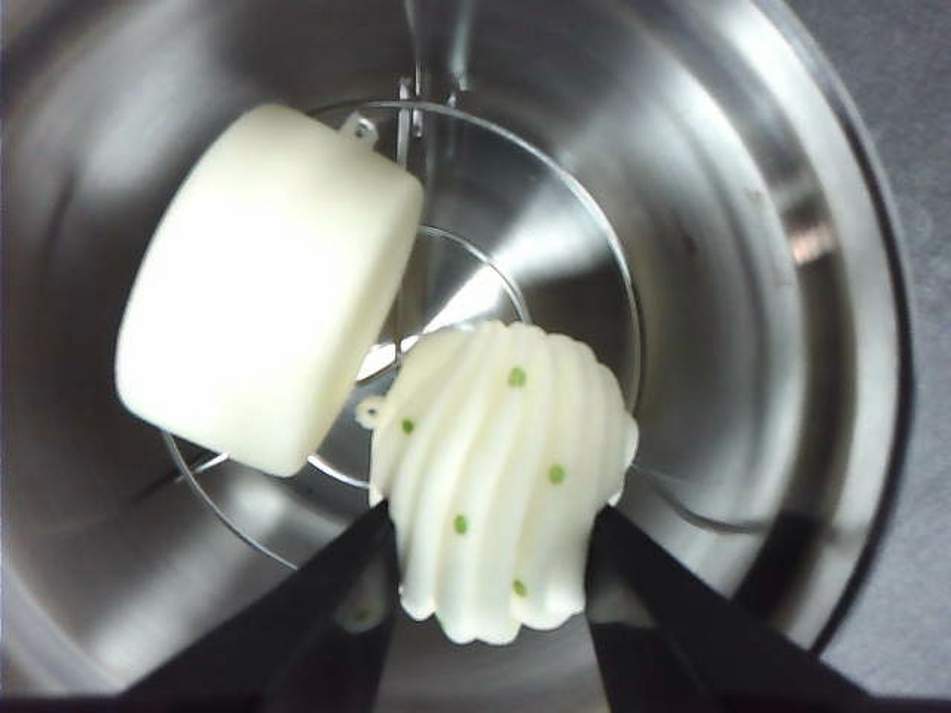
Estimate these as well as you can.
Question: gripper aperture needed for the pale round blob at (502,427)?
A) 45mm B) 92mm
Answer: A

Question: Between the pale round blob at (502,427) and the grey cloth, which is at greater depth?
A) the grey cloth B) the pale round blob
Answer: A

